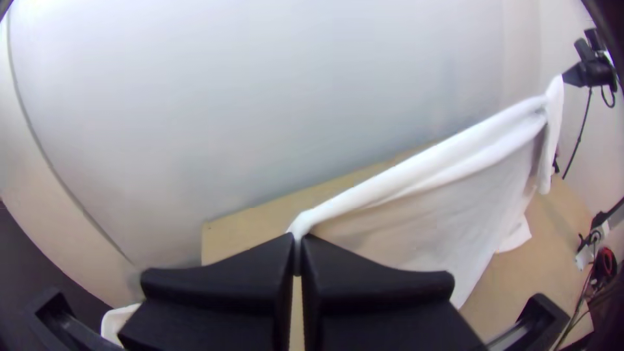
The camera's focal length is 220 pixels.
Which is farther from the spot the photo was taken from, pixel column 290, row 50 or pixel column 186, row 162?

Pixel column 186, row 162

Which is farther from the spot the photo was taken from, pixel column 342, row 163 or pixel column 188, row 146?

Pixel column 342, row 163

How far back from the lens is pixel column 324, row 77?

Around 510mm

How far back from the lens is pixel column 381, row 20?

Around 450mm

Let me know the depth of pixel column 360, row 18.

Around 439mm

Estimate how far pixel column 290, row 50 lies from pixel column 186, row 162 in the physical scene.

Around 378mm

